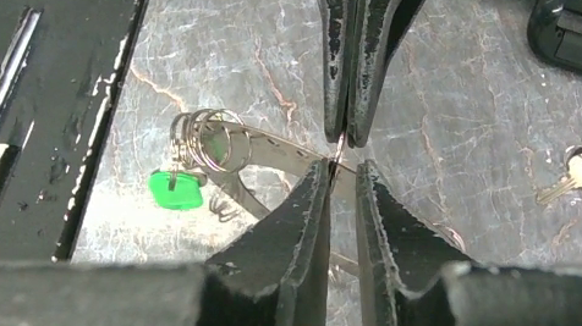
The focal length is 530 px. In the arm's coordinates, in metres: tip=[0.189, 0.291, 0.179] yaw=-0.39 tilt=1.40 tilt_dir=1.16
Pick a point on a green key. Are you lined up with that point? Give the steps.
Green key: pixel (176, 193)
Spot straight below the gripper: (304, 285)
Gap right in the image: about -0.078 m
Gap up in the image: about 0.050 m
Image right, in the arm's axes = (cos(yaw), sin(yaw)) = (cos(-0.39), sin(-0.39)) = (0.925, -0.380)
Image up, in the arm's axes = (-sin(yaw), cos(yaw)) = (0.380, 0.925)
Move = gap right * image right + gap up * image up = -0.078 * (0.925, -0.380) + 0.050 * (0.380, 0.925) = (-0.053, 0.076) m
Target = tip + move = (0.189, 0.291) + (-0.053, 0.076) = (0.136, 0.367) m
Length of the move = sqrt((-0.053)^2 + 0.076^2) = 0.093 m
Lined up (within 0.02 m)? 0.093 >= 0.02, so no
